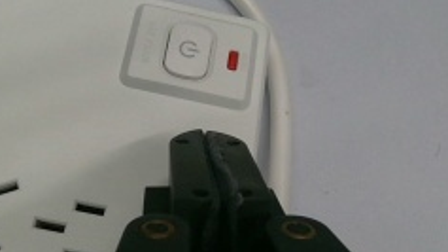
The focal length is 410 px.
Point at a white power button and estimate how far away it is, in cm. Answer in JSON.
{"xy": [191, 40], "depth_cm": 12.3}
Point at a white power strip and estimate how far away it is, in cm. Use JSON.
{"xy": [112, 69], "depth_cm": 12.0}
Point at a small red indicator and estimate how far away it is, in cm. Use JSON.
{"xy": [233, 61], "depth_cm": 12.3}
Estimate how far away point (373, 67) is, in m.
0.157
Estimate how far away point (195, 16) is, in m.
0.127
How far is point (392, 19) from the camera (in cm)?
16.5
